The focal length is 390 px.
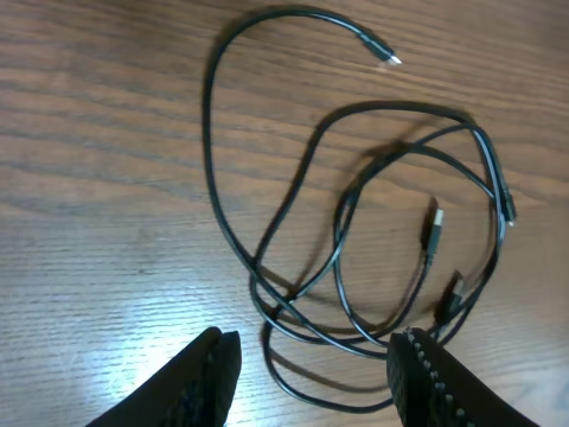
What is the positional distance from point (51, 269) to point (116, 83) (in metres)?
0.10

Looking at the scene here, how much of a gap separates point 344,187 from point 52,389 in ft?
0.67

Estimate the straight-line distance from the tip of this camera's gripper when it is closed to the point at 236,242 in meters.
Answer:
0.15

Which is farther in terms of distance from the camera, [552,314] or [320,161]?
[552,314]

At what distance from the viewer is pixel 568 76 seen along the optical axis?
307mm

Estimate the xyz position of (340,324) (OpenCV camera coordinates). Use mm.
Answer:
(40, 79, 272)

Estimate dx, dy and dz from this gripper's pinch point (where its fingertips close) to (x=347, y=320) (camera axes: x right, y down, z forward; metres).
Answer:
(0.039, 0.043, 0.178)

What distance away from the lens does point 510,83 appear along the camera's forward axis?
0.942 feet

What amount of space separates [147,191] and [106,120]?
0.04 metres

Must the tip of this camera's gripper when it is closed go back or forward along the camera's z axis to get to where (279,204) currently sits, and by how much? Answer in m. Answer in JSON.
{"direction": "forward", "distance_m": 0.147}

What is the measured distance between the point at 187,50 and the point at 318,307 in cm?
17.8

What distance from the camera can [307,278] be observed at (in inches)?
10.13

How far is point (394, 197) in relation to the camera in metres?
0.27

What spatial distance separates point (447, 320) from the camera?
30.1 cm

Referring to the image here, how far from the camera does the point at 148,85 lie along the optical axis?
8.17 inches

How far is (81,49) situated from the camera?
0.641 feet

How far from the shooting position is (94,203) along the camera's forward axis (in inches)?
8.22

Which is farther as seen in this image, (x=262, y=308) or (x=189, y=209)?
(x=262, y=308)

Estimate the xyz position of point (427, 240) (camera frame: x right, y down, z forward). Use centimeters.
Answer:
(10.9, 2.0, 28.4)

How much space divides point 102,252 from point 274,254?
9.7cm

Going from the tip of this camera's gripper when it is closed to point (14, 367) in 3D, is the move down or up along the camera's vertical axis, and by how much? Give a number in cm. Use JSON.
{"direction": "down", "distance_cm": 4.6}

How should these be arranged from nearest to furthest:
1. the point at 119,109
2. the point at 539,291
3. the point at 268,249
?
the point at 119,109 < the point at 268,249 < the point at 539,291

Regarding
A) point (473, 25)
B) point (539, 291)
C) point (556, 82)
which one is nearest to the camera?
point (473, 25)

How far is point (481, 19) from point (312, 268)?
0.716ft

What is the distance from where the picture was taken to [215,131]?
0.22 m

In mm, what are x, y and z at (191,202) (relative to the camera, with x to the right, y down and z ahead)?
(-52, -6, 225)

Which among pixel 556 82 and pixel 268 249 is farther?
pixel 556 82
